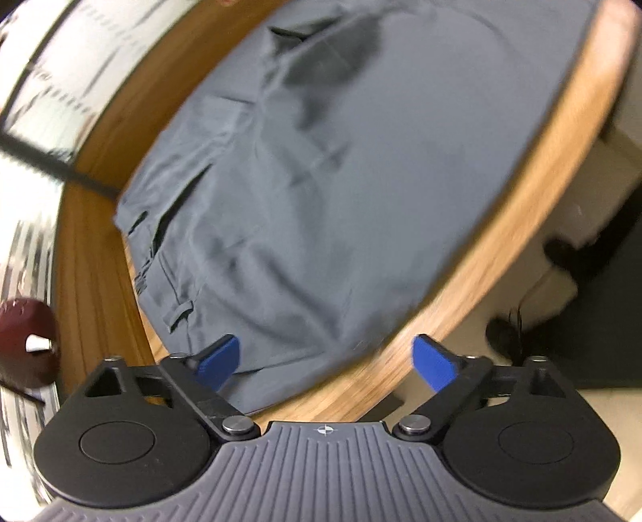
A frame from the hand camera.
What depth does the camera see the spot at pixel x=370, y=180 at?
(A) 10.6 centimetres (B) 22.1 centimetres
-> (B) 22.1 centimetres
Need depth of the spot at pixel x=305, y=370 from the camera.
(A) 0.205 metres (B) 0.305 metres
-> (A) 0.205 metres
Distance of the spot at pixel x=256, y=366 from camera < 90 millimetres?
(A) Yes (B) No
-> (B) No
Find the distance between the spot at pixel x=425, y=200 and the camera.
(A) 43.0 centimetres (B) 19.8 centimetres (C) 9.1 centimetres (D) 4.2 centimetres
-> (B) 19.8 centimetres
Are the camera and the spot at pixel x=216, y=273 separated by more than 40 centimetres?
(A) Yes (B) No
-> (B) No
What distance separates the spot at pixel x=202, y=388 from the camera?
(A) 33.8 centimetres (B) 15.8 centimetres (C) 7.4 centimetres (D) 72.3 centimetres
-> (C) 7.4 centimetres
